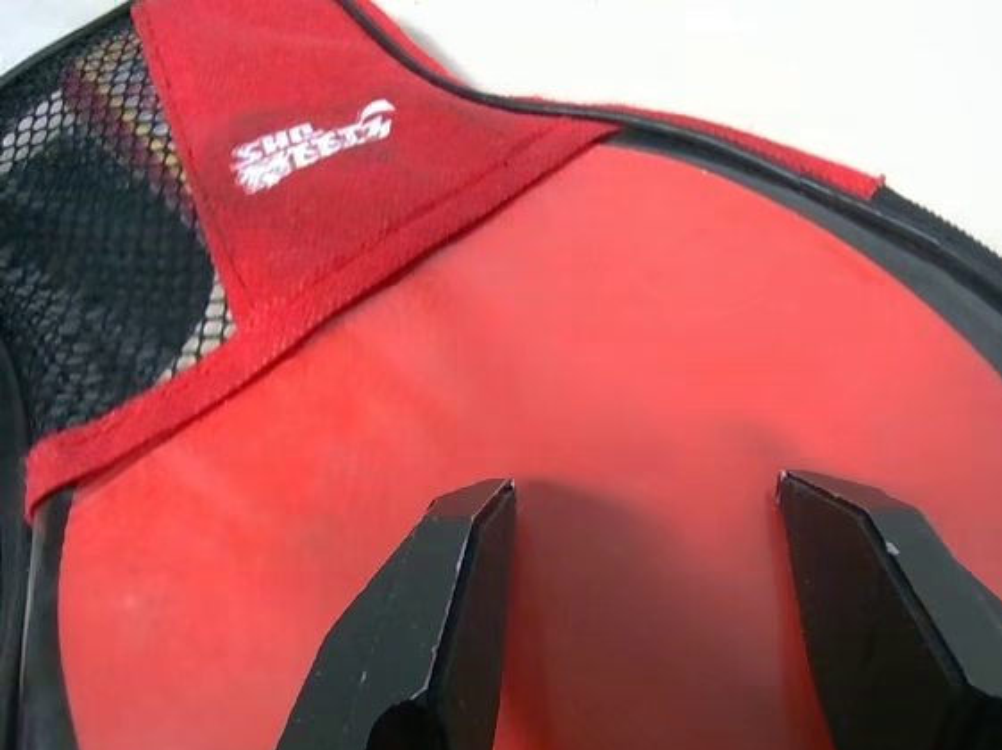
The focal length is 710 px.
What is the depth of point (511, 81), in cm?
16.2
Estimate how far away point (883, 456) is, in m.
0.109
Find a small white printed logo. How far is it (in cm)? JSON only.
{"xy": [268, 159], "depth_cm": 14.8}
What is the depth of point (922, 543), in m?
0.073
